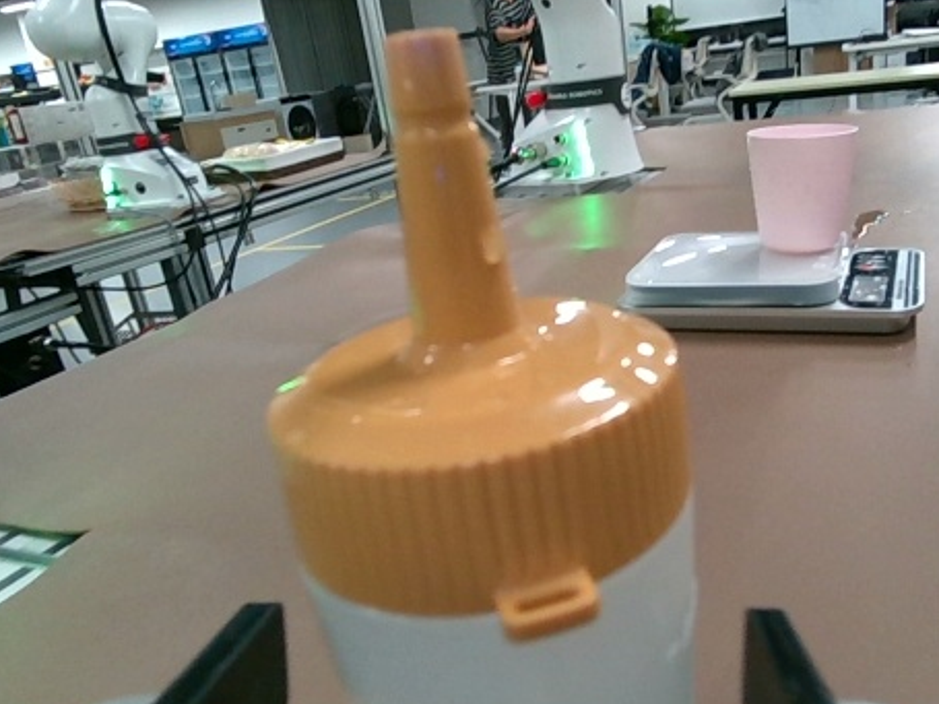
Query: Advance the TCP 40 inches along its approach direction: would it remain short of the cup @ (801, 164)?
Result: No
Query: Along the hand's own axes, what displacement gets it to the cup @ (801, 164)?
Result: 6.6 inches to the right, 5.1 inches up, 15.3 inches forward
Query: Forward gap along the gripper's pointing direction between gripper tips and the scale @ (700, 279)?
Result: About 15.3 inches
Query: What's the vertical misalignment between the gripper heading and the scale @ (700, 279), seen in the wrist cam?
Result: 2.0 inches up
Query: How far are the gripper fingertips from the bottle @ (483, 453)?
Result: About 3.8 inches
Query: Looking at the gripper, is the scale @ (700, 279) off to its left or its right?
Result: Right
